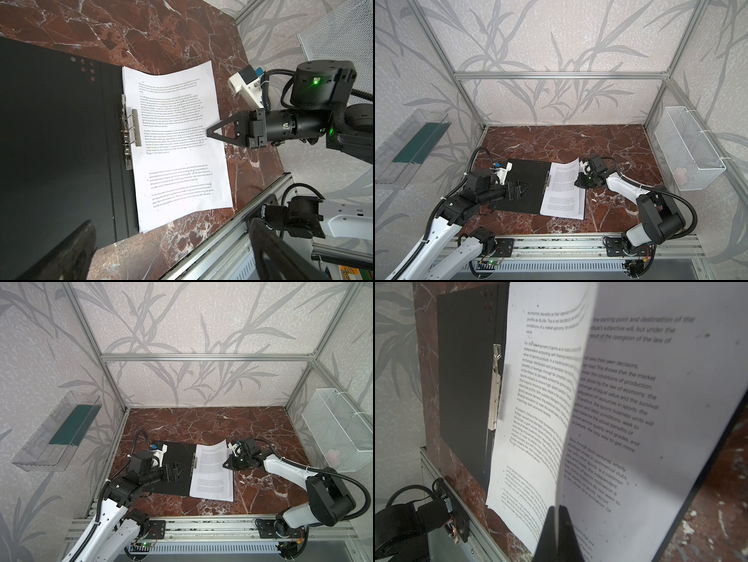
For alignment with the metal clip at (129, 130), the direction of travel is left.
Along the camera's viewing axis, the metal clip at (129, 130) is 29.8 cm out.
